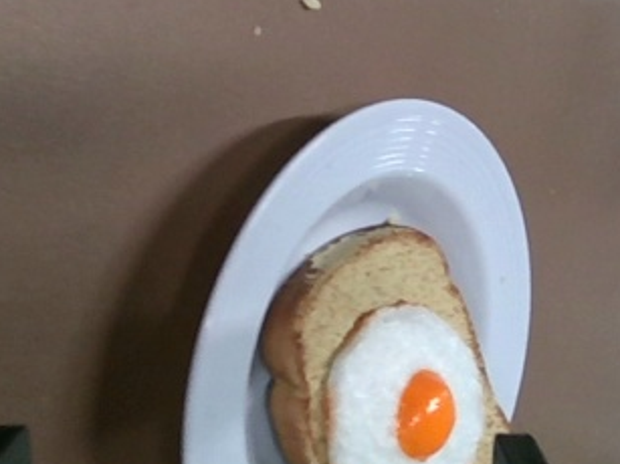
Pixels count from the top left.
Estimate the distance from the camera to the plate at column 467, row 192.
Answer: 352 millimeters
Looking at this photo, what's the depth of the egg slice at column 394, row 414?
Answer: 310 millimeters
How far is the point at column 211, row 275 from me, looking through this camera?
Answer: 290 millimeters
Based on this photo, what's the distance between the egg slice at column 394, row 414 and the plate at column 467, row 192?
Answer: 105 millimeters
